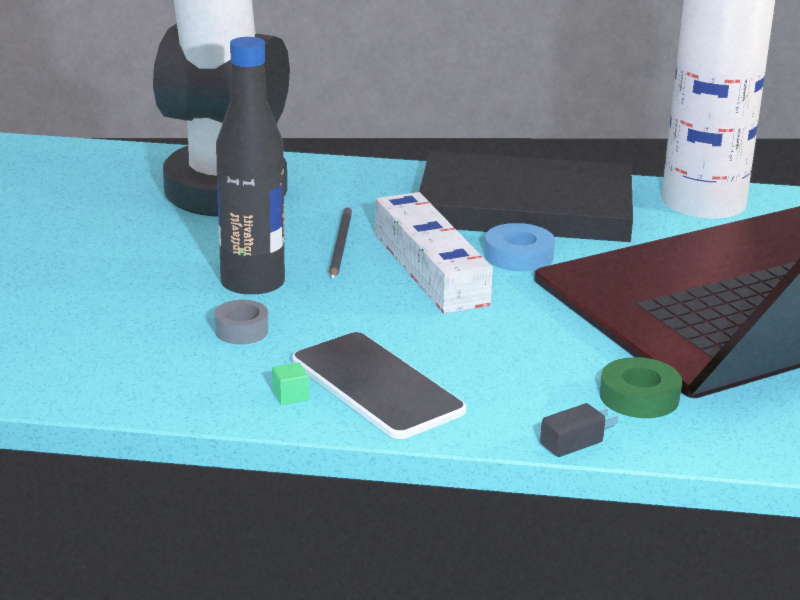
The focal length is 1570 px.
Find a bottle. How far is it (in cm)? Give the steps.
Pixel: (250, 179)
Opposite edges: (248, 37), (251, 294)
Size in the image = √((251 - 248)² + (294 - 37)²) = 257 px
Actual size ≈ 23.6 cm
Depth = focal length · actual size / size in the image = 1570 · 23.6 / 257 = 144.2 cm
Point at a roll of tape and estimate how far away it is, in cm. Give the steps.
Pixel: (519, 247)
Opposite edges: (485, 245), (553, 249)
Size in the image = √((553 - 485)² + (249 - 245)²) = 68 px
Actual size ≈ 6.5 cm
Depth = focal length · actual size / size in the image = 1570 · 6.5 / 68 = 150.1 cm
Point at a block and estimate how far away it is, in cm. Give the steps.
Pixel: (290, 383)
Opposite edges: (287, 364), (293, 402)
Size in the image = √((293 - 287)² + (402 - 364)²) = 38 px
Actual size ≈ 3.2 cm
Depth = focal length · actual size / size in the image = 1570 · 3.2 / 38 = 132.2 cm
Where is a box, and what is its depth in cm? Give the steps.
Pixel: (531, 194)
Opposite edges: (419, 189), (632, 203)
Size in the image = √((632 - 419)² + (203 - 189)²) = 213 px
Actual size ≈ 21.4 cm
Depth = focal length · actual size / size in the image = 1570 · 21.4 / 213 = 157.7 cm
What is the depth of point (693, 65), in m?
1.54
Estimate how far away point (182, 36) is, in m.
1.52
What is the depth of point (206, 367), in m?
1.32
